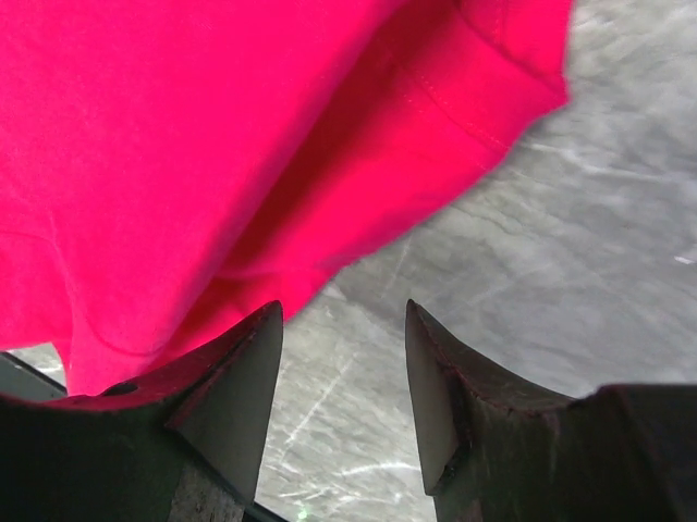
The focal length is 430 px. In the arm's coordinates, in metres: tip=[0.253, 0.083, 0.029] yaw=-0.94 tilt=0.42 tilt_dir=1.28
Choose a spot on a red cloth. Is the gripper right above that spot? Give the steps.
Red cloth: pixel (207, 154)
Going straight down, the gripper lands at: (357, 280)
Gap right in the picture ~ -0.038 m
Gap up in the picture ~ 0.054 m
Picture right, in the arm's axes = (cos(yaw), sin(yaw)) = (cos(-0.94), sin(-0.94)) = (0.590, -0.808)
Picture up, in the arm's axes = (-sin(yaw), cos(yaw)) = (0.808, 0.590)
Move = gap right * picture right + gap up * picture up = -0.038 * (0.590, -0.808) + 0.054 * (0.808, 0.590) = (0.021, 0.063) m
Target = tip + move = (0.253, 0.083) + (0.021, 0.063) = (0.274, 0.146) m
Distance to move = sqrt(0.021**2 + 0.063**2) = 0.066 m
Lined up (within 0.02 m)? 0.066 >= 0.02, so no
